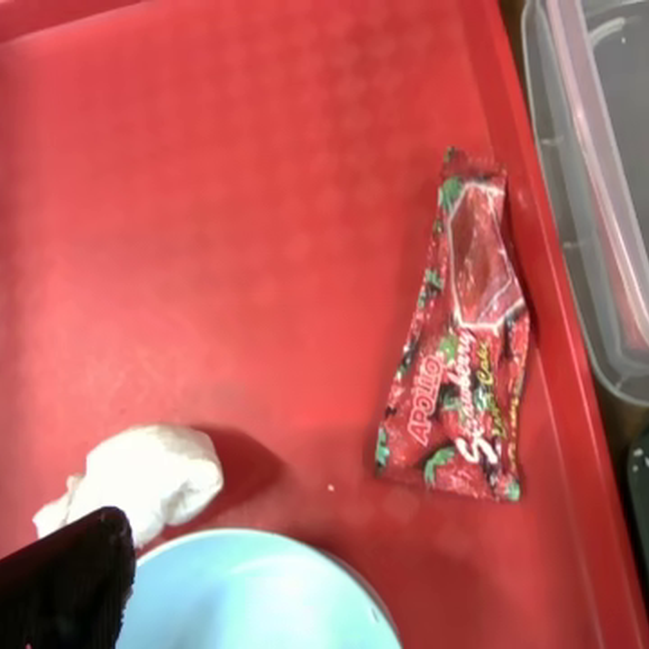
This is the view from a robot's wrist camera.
**Would sliding the snack wrapper at x=464, y=334 a little rightward in the image bring it nearer to the tissue at x=139, y=478?**
no

**To keep the tissue at x=139, y=478 from colliding with the snack wrapper at x=464, y=334, which sideways direction in the image should it not be moved, right or left?**
right

